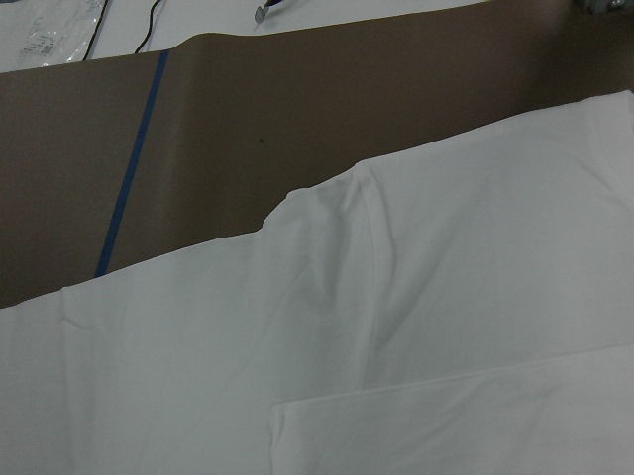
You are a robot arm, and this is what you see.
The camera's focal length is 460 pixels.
Taking depth into account, pixel 268,170 and pixel 253,343 are 13.6 cm apart.
The camera is separated from pixel 380,459 by 26.1 cm.
From the viewpoint of this photo, pixel 276,396 is 29.1 cm away.
Pixel 268,170 sits 36.3 cm from the camera.
How much farther pixel 379,68 is than pixel 253,343 from the camera: 6.4 cm.
